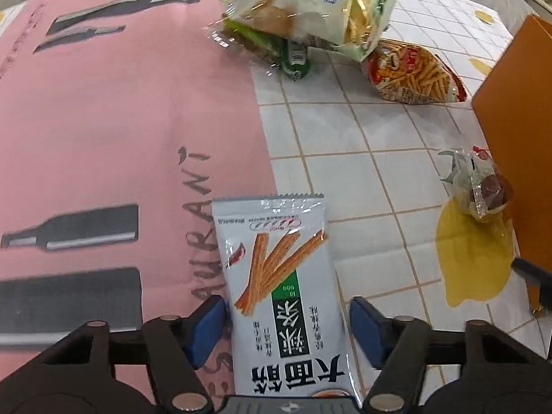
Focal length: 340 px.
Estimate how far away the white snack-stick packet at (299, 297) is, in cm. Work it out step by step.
True size ≈ 5.0 cm
Edges: (230, 307), (337, 293)
Apparent size = √((337 - 230)² + (307 - 293)²) = 108 px
Depth = focal length × true size / apparent size = 340 × 5.0 / 108 = 15.7 cm
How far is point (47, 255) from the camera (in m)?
0.155
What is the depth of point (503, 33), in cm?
39.9
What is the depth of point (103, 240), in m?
0.165
